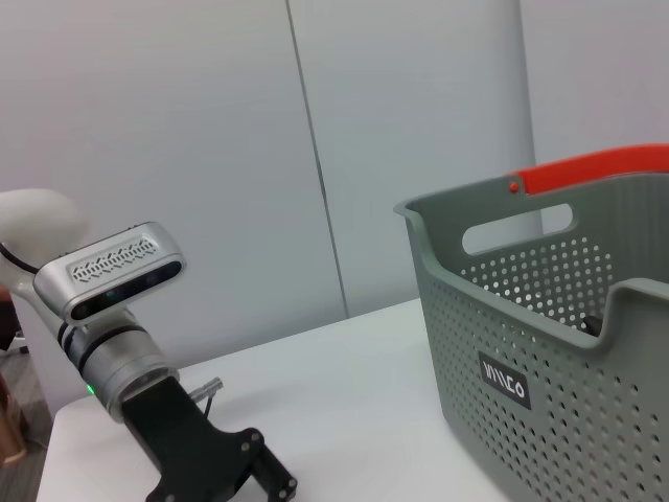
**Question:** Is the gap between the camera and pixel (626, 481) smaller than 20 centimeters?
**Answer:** No.

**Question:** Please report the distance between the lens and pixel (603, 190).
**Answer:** 58.6 centimeters.

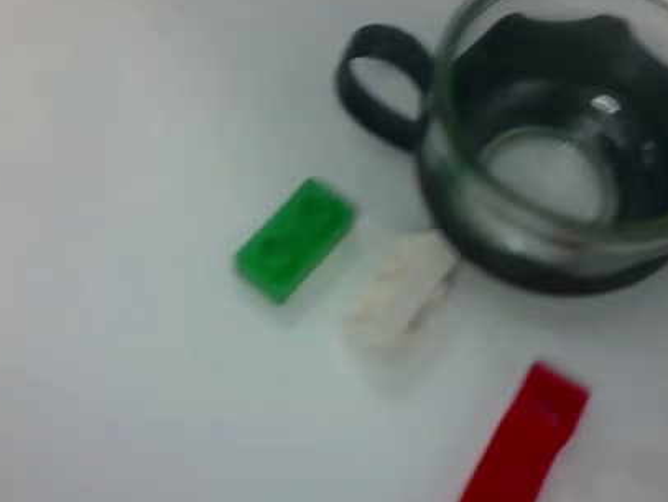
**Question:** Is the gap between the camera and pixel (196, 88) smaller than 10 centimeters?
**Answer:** No.

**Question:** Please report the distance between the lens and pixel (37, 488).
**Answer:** 23.7 centimeters.

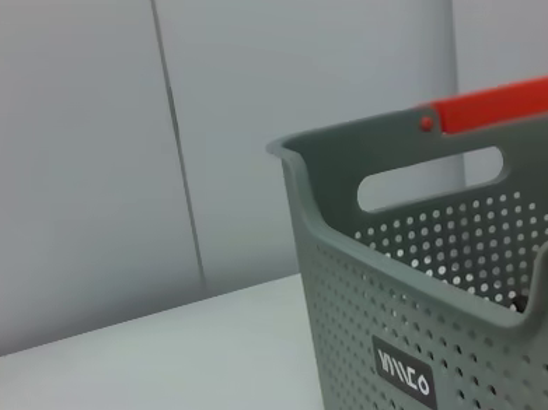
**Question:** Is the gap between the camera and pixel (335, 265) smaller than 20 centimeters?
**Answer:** No.

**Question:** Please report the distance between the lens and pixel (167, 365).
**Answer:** 70.7 centimeters.

